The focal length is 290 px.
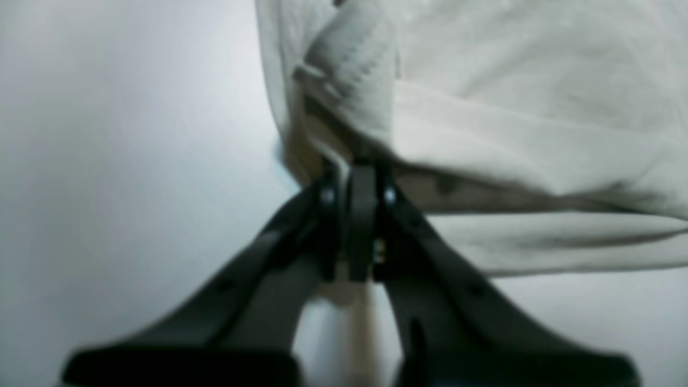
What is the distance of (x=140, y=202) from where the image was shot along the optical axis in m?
0.10

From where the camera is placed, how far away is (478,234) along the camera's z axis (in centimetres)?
14.1

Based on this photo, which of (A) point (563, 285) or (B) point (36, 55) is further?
(A) point (563, 285)

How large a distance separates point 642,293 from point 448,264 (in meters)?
0.19

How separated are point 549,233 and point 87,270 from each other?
0.20m

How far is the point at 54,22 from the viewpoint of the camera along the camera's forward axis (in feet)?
0.33

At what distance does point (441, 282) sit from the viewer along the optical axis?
0.07 meters

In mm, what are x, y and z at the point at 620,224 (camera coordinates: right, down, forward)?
(144, 15, 154)

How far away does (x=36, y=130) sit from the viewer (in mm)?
98

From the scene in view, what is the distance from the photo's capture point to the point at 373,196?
96 mm

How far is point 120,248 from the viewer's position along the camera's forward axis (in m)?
0.10

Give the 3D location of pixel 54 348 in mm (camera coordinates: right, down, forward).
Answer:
(-98, 51, 95)

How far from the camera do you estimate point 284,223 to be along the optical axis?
85 millimetres

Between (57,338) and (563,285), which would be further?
(563,285)

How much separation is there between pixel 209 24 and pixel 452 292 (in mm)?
127

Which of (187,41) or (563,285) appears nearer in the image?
(187,41)

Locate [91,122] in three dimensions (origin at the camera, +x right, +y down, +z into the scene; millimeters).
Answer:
(-91, -26, 102)

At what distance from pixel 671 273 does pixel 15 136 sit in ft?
1.09

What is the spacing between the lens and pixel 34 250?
0.10m

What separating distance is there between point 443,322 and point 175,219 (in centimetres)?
9.6

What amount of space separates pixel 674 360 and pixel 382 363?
0.630 feet
